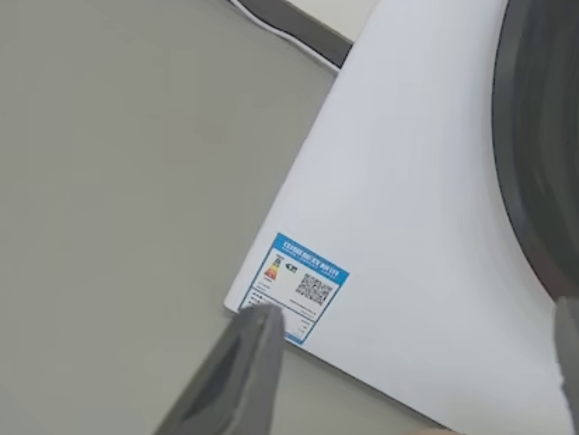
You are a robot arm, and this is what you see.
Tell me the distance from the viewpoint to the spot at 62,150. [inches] Approximately 29.3 inches
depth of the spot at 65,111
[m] Approximately 0.787 metres
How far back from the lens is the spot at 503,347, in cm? Approximately 58.1 centimetres
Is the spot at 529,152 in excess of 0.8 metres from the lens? No
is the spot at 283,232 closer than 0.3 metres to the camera No
